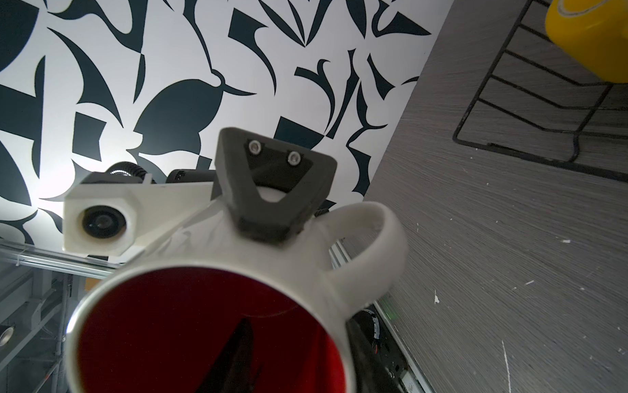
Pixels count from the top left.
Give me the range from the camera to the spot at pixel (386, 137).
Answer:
Looks like 66.9 cm.
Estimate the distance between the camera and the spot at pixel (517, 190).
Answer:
Close to 32.6 cm.
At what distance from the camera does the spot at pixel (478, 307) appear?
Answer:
About 32.9 cm.
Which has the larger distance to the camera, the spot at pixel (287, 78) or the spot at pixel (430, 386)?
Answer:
The more distant is the spot at pixel (287, 78).
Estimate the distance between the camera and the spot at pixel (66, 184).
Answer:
The camera is 51.5 cm from the spot at pixel (66, 184).
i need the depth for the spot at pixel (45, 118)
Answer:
Around 46.7 cm.
